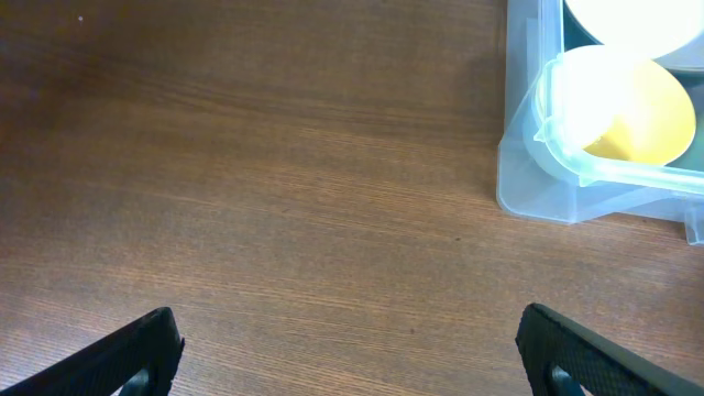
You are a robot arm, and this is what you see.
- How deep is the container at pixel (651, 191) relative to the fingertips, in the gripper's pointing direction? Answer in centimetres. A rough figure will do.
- Roughly 13 centimetres.
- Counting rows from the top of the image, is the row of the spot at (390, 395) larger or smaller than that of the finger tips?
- The row number is larger for the spot at (390, 395).
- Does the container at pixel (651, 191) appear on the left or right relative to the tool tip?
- The answer is right.
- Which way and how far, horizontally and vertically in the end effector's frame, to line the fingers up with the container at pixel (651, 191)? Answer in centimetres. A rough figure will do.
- You'd move 19 centimetres to the right and 2 centimetres down.
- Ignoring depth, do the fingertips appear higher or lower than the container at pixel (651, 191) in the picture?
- The fingertips are lower in the picture.
